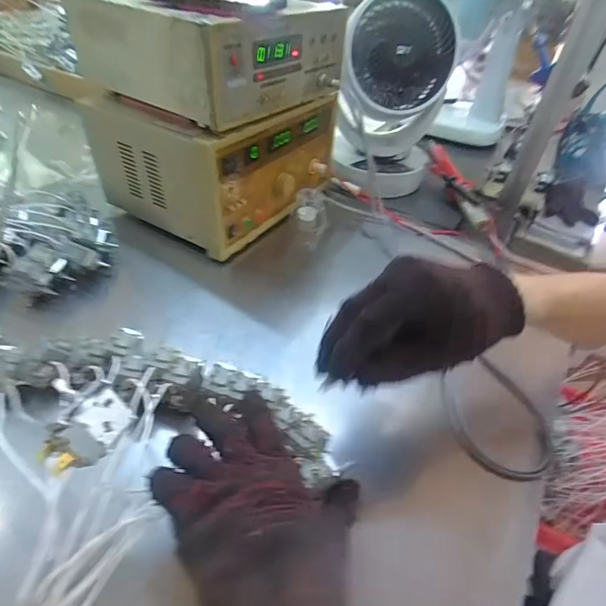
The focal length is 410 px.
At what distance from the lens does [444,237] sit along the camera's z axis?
0.686 metres

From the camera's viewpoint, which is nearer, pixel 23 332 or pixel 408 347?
pixel 408 347

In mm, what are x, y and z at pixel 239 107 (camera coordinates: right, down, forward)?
(-76, -235, 490)

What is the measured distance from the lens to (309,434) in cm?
34.2

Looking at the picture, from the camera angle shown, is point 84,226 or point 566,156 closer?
point 84,226

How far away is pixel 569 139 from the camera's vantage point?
1.137 metres

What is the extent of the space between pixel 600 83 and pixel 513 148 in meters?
0.373

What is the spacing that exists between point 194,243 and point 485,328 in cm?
42.9

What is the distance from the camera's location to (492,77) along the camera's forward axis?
0.947 meters

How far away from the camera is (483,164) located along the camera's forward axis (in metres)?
0.981

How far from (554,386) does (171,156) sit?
56.1cm

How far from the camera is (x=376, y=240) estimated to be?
0.681m

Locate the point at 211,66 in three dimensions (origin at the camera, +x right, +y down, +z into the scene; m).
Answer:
(-0.095, -0.247, 0.425)

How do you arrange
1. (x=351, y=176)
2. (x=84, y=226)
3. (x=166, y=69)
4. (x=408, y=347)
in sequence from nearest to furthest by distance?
(x=408, y=347)
(x=166, y=69)
(x=84, y=226)
(x=351, y=176)

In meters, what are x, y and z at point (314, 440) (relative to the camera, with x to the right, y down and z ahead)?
(0.010, 0.115, 0.338)

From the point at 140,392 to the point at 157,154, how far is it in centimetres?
32.9

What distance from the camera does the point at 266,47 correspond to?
0.491 metres

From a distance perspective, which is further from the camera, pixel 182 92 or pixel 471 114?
pixel 471 114

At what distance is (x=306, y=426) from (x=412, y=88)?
647 mm

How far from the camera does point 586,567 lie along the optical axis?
1.004 feet

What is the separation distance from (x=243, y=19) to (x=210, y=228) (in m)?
0.252

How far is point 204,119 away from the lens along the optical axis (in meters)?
0.489

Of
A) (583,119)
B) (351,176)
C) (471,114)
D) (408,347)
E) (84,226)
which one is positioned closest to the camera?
(408,347)
